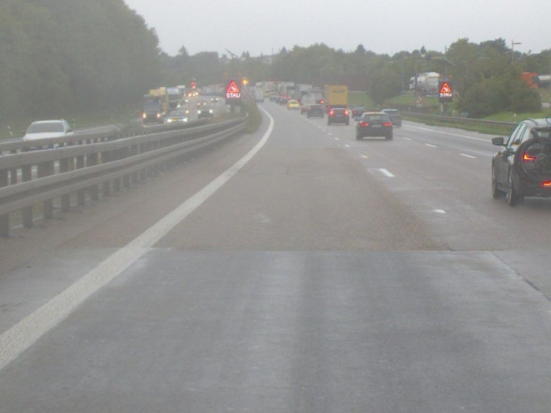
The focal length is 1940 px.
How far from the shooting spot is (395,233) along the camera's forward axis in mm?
22148

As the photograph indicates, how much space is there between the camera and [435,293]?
15.3m

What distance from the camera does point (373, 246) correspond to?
20.2 m

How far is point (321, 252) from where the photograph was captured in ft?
63.0

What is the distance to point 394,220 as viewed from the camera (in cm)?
2442

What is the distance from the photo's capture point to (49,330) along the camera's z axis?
1310cm

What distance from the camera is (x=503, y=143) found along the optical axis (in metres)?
29.1

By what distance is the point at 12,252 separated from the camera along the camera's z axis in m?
19.4

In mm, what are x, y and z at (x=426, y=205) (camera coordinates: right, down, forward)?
(2166, -5, 27865)

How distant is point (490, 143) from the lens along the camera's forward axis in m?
29.0
